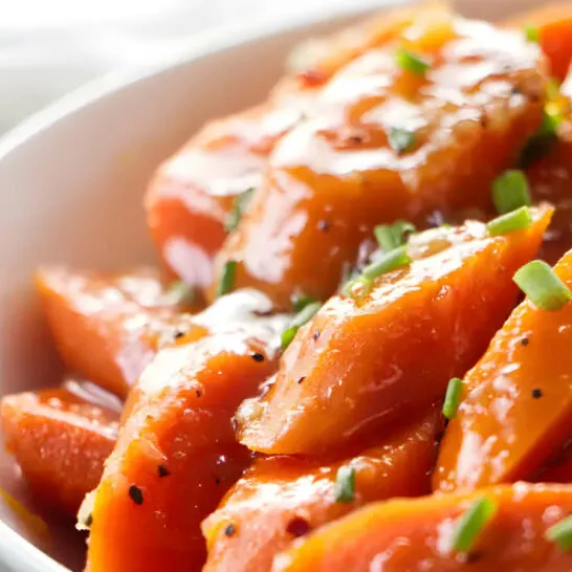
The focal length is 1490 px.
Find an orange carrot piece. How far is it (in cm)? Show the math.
Pixel: (392, 339)
Edges: (254, 449), (549, 217)
Apparent span = √((549 - 254)² + (449 - 217)²) = 375 px
Actual span ≈ 4.4 cm
Depth = focal length × actual span / apparent span = 1490 × 4.4 / 375 = 17.5 cm
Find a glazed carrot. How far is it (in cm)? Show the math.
Pixel: (389, 153)
Edges: (210, 291), (530, 43)
Apparent span = √((530 - 210)² + (291 - 43)²) = 405 px
Actual span ≈ 5.5 cm
Depth = focal length × actual span / apparent span = 1490 × 5.5 / 405 = 20.2 cm
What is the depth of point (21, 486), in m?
0.204
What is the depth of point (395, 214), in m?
0.200
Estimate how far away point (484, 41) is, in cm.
21.6
